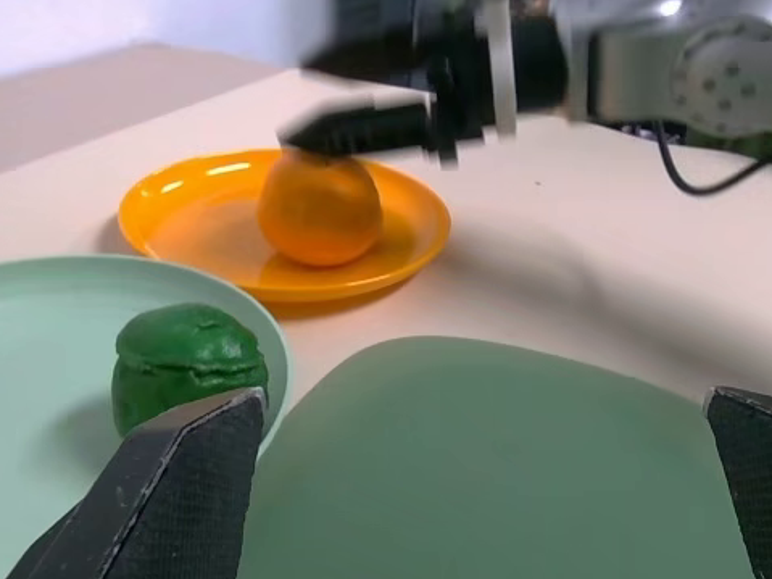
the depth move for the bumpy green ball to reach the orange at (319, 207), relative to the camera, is farther
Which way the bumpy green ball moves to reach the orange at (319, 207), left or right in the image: right.
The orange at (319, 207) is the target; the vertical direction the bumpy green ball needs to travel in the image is up.
